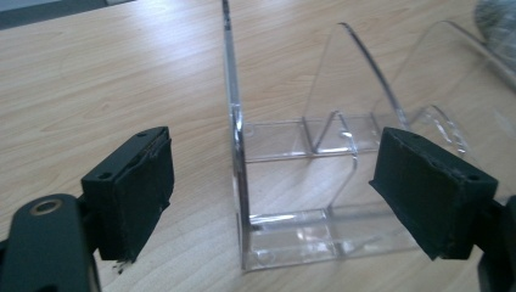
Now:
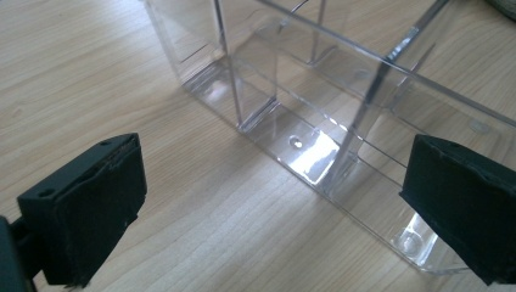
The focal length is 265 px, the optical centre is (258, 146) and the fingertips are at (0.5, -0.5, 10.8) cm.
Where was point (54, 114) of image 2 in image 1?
[135, 112]
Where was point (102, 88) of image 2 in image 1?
[174, 96]
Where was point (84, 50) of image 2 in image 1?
[158, 62]
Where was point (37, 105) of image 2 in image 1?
[121, 102]
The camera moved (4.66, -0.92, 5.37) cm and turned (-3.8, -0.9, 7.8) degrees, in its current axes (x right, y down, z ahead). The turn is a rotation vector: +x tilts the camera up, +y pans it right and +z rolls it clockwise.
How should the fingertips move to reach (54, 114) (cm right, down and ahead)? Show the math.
Match in image 1: (135, 112)
Lens distortion: small
Corrected for the turn = (135, 112) rotated by (3.8, 0.9, -7.8) degrees = (134, 111)
Shift in x = 134 - 54 = 80 px
Pixels from centre = 134 - 258 = -124 px
Depth = (focal length * move right - pixels from centre * move ahead) / shift = (265 * 4.66 - (-124) * 5.37) / 80 = (1234.9 - (-665.88)) / 80 = 1900.78 / 80 = 23.8 cm
Right of the camera: about -18.5 cm
Down from the camera: about -2.8 cm
Offset = (right, down, depth) - fingertips = (-18.5, -2.8, 23.8) - (0.5, -0.5, 10.8) = (-19.0, -2.3, 13.0) cm
Between the fingers? no
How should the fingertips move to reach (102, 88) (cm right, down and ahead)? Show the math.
Match in image 1: (174, 96)
Lens distortion: small
Corrected for the turn = (174, 96) rotated by (3.8, 0.9, -7.8) degrees = (170, 90)
Shift in x = 170 - 102 = 68 px
Pixels from centre = 170 - 258 = -88 px
Depth = (focal length * move right - pixels from centre * move ahead) / shift = (265 * 4.66 - (-88) * 5.37) / 68 = (1234.9 - (-472.56)) / 68 = 1707.46 / 68 = 25.1 cm
Right of the camera = (x - centre x) * depth / focal length = (102 - 258) * 25.1 / 265 = -14.8 cm
Down from the camera = (y - centre y) * depth / focal length = (88 - 146) * 25.1 / 265 = -5.5 cm
Offset = (right, down, depth) - fingertips = (-14.8, -5.5, 25.1) - (0.5, -0.5, 10.8) = (-15.3, -5.0, 14.3) cm
Between the fingers? no
